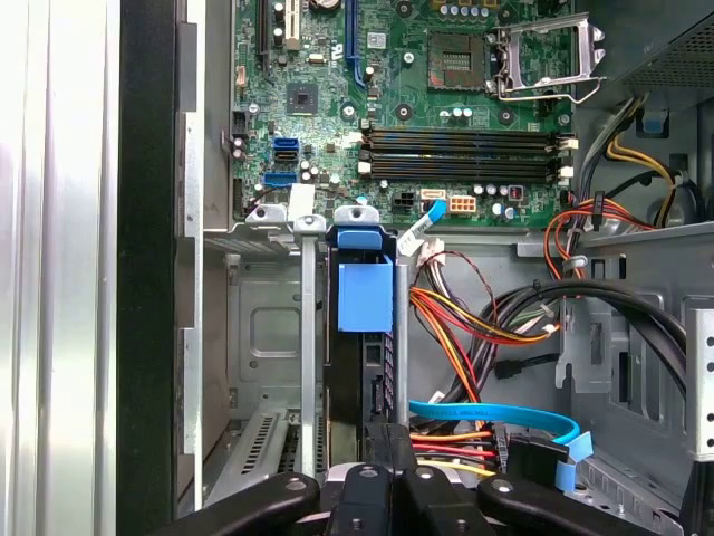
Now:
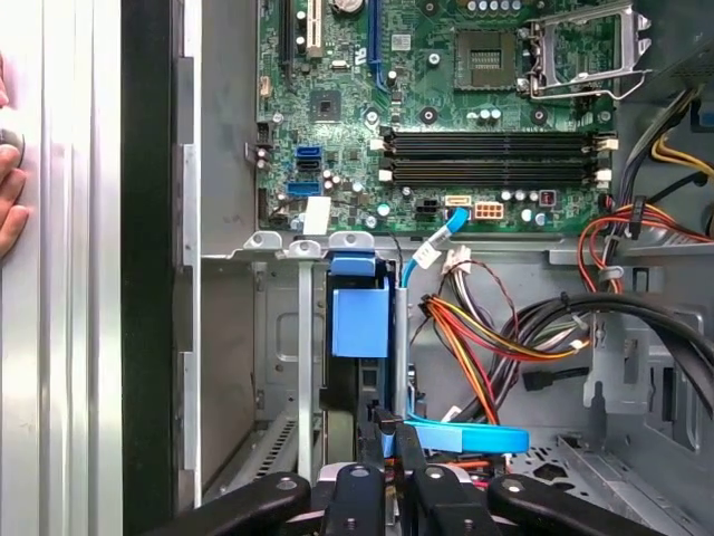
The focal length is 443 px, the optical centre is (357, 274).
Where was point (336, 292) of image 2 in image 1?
[342, 266]
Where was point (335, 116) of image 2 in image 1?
[312, 109]
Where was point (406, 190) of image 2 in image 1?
[384, 183]
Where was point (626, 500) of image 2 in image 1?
[602, 471]
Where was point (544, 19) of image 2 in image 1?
[510, 27]
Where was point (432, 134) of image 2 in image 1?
[407, 130]
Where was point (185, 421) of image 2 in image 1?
[185, 402]
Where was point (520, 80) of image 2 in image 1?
[488, 83]
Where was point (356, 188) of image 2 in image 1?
[333, 180]
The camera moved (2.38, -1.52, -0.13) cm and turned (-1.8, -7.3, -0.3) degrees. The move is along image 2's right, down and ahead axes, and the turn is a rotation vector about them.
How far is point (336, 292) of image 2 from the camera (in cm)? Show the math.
Same point in image 1: (342, 266)
Lens distortion: small
With the camera's turn undone = (342, 266) rotated by (1.8, 7.3, 0.3) degrees = (399, 252)
Shift in x = 399 - 336 = 63 px
Pixels from centre = 399 - 357 = 42 px
Depth = (focal length · move right - pixels from centre · move ahead) / shift = (443 · 2.38 - 42 · (-0.13)) / 63 = (1054.34 - (-5.46)) / 63 = 1059.8 / 63 = 16.8 cm
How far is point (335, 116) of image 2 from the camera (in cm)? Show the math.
Same point in image 1: (312, 109)
Lens distortion: small
With the camera's turn undone = (312, 109) rotated by (1.8, 7.3, 0.3) degrees = (369, 94)
Shift in x = 369 - 335 = 34 px
Pixels from centre = 369 - 357 = 12 px
Depth = (focal length · move right - pixels from centre · move ahead) / shift = (443 · 2.38 - 12 · (-0.13)) / 34 = (1054.34 - (-1.56)) / 34 = 1055.9 / 34 = 31.1 cm
